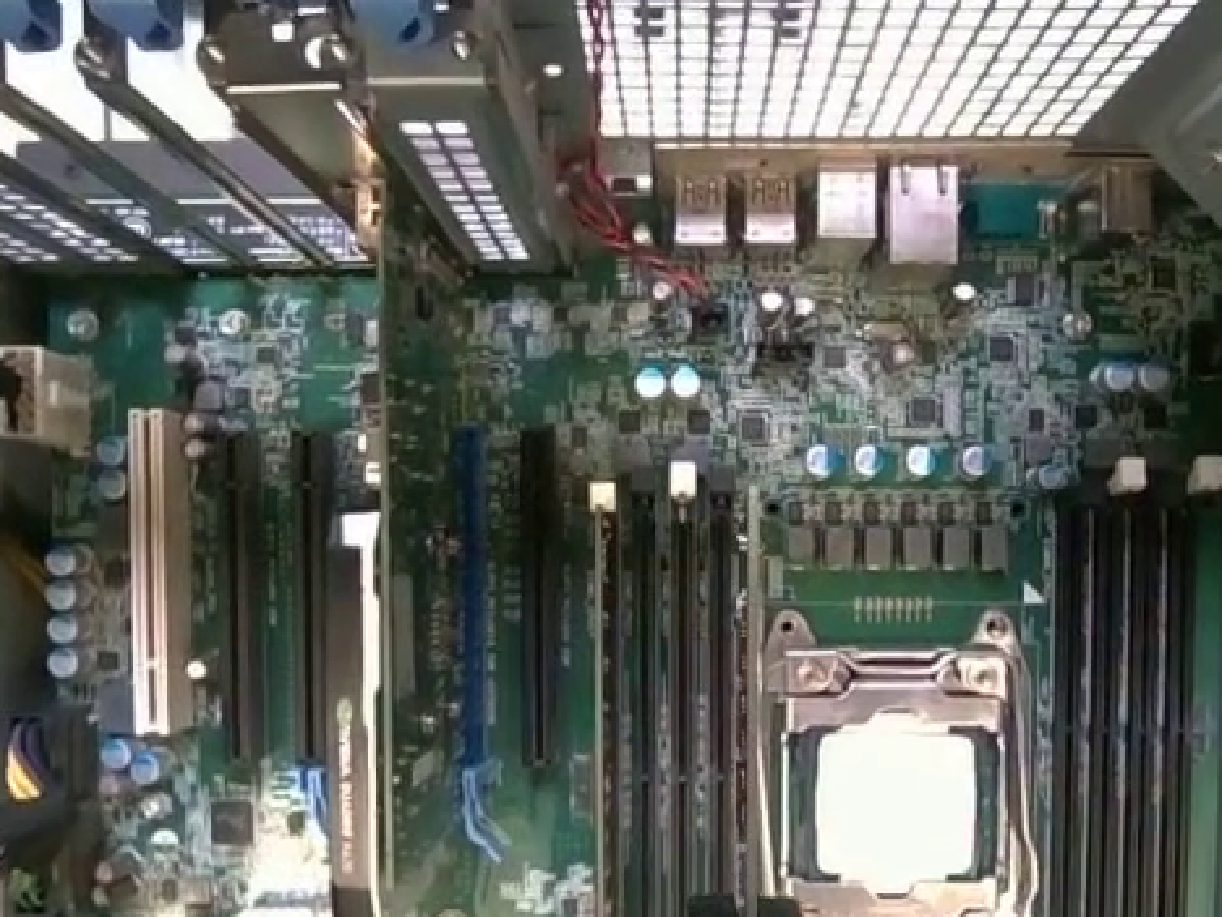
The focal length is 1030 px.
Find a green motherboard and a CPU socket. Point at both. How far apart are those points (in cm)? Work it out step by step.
Green motherboard: pixel (601, 508), depth ≈ 25.7 cm
CPU socket: pixel (904, 824), depth ≈ 27.5 cm
Gap in the image plane ≈ 11.5 cm
Depth gap = 27.5 - 25.7 = 1.8 cm
Straight-line distance = √(gap in the image plane² + depth gap²) = √(11.5² + 1.8²) = 11.6 cm
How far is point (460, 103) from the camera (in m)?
0.175
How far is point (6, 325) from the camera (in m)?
0.272
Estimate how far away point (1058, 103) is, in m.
0.218
